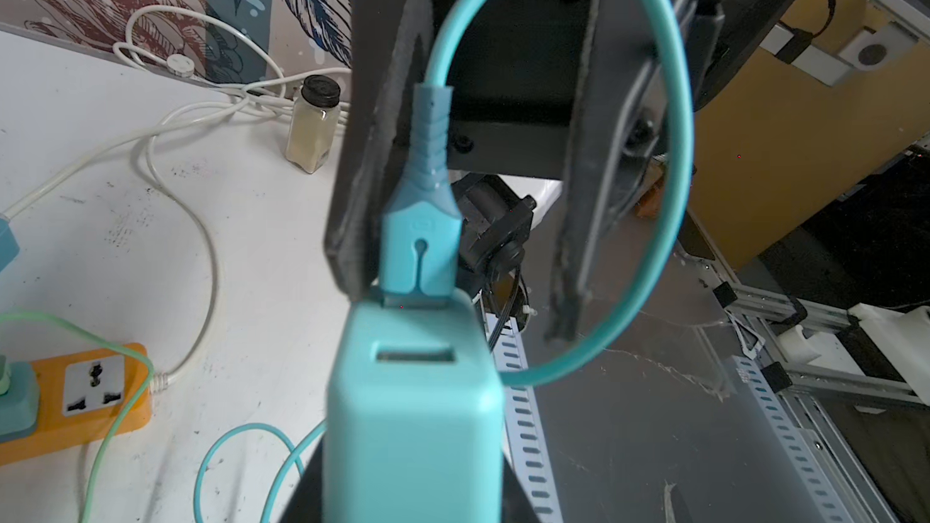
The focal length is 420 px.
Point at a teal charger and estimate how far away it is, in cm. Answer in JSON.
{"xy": [414, 461], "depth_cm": 5.7}
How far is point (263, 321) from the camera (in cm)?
39.1
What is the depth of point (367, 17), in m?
0.099
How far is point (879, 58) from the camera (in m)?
0.519
